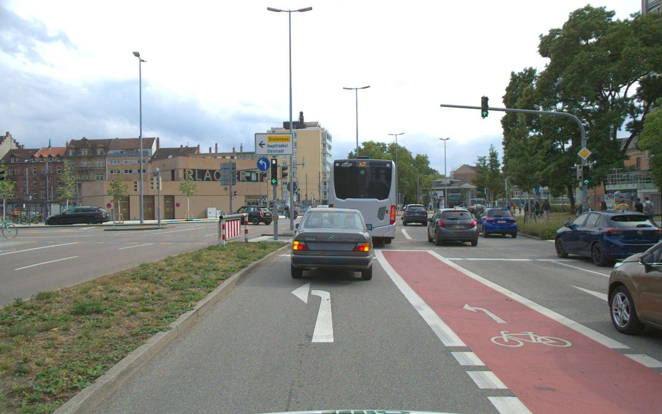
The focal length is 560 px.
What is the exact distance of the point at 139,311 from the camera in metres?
7.14

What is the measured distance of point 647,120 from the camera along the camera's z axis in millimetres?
24921

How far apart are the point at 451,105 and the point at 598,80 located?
3378 cm

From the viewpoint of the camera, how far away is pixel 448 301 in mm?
8997

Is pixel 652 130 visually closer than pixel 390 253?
No

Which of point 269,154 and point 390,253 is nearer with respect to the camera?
point 390,253

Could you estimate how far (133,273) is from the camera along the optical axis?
10.9 m

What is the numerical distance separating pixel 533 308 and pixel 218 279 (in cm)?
554

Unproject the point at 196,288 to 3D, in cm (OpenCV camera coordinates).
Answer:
(-237, 136, 939)

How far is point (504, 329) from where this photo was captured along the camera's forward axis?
705 cm

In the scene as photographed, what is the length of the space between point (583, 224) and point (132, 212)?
5890 cm

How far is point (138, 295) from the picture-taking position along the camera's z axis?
844 centimetres

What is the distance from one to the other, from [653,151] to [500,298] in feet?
60.9

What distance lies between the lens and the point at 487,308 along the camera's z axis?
8448 millimetres

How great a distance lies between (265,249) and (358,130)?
37.0 m

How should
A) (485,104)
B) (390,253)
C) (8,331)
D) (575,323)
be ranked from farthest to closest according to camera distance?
(485,104) → (390,253) → (575,323) → (8,331)

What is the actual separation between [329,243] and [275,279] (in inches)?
58.8

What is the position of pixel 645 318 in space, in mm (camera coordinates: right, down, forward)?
(3653, 1293, 6588)

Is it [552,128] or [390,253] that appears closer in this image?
[390,253]

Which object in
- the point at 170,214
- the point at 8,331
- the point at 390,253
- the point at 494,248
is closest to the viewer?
the point at 8,331

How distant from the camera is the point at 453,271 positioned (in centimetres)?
1326

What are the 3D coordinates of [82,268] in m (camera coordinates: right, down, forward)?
(-5.90, 1.43, 12.93)

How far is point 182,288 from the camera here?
29.9 feet
